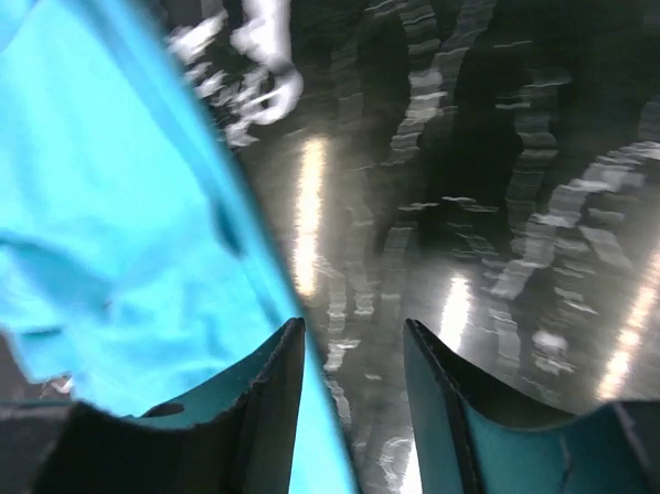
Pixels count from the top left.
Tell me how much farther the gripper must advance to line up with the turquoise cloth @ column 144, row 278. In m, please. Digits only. 0.045
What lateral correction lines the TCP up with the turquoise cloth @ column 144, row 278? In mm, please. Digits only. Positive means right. -97
